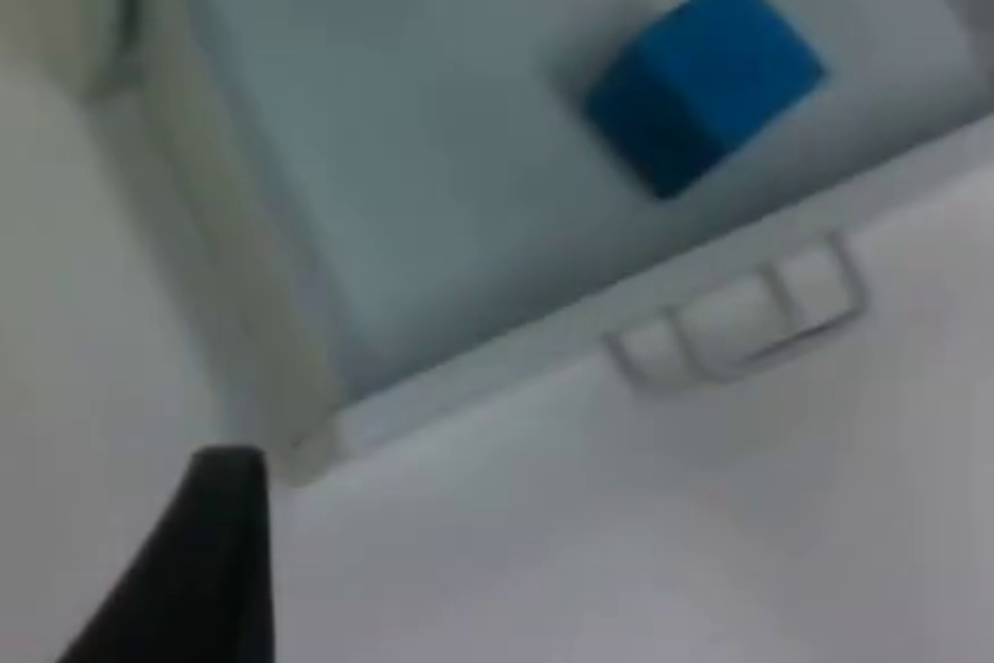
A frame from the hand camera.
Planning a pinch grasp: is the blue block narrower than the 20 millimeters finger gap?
no

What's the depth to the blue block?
Roughly 466 millimeters.

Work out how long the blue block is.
It measures roughly 72 millimeters.

